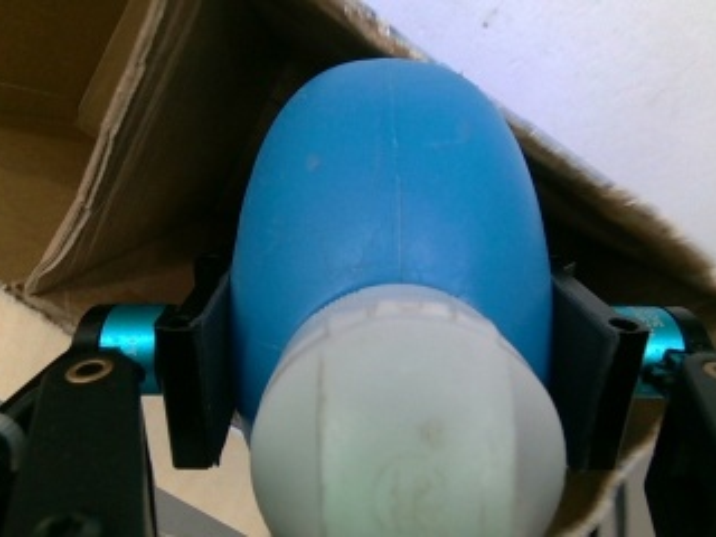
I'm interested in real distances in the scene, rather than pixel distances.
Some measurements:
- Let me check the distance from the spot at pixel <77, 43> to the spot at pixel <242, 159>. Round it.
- 10 centimetres.
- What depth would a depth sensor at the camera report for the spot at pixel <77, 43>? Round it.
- 23 centimetres.
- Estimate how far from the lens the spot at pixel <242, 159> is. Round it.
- 26 centimetres.
